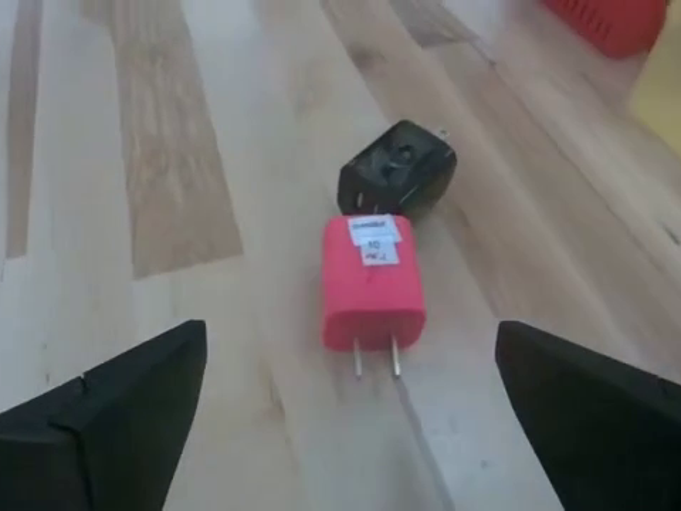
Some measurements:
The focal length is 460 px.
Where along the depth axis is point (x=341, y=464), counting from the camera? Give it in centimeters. 15.0 cm
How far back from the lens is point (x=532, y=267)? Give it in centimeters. 19.7 cm
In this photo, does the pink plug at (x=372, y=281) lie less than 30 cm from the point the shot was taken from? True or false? True
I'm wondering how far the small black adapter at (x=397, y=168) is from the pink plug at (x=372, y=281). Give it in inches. 2.1 in
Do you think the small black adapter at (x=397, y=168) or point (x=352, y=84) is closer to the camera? The small black adapter at (x=397, y=168)
